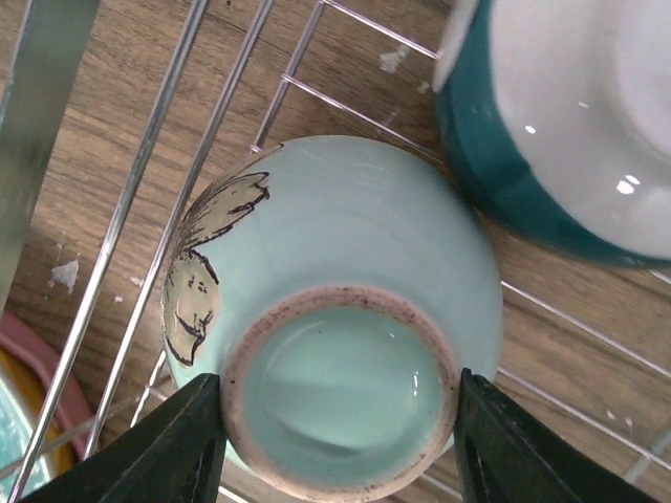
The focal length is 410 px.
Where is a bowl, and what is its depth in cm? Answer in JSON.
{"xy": [331, 285], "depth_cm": 8.5}
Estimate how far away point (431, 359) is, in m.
0.086
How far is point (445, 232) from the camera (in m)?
0.103
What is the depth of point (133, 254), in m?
0.205
